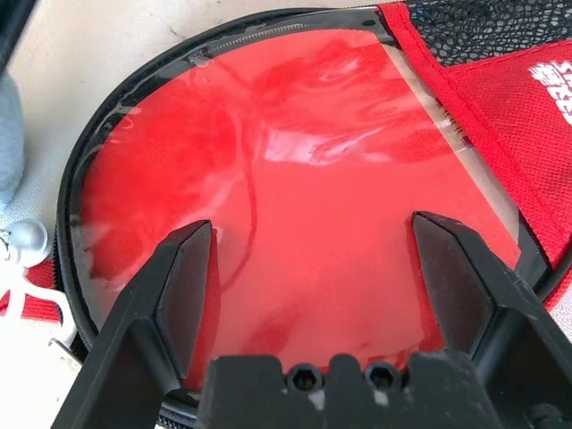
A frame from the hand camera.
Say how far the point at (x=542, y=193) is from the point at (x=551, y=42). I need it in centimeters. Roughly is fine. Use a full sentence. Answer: The real-world distance between the point at (x=542, y=193) and the point at (x=551, y=42) is approximately 7 cm.
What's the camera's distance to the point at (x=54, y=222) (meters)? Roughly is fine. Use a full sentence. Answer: The estimated depth of the point at (x=54, y=222) from the camera is 0.15 m.
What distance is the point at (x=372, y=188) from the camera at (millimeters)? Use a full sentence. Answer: The point at (x=372, y=188) is at a depth of 134 mm.
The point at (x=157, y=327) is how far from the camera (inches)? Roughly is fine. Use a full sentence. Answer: The camera is separated from the point at (x=157, y=327) by 3 in.
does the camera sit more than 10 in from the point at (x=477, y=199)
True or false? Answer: false
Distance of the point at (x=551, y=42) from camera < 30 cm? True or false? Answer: true
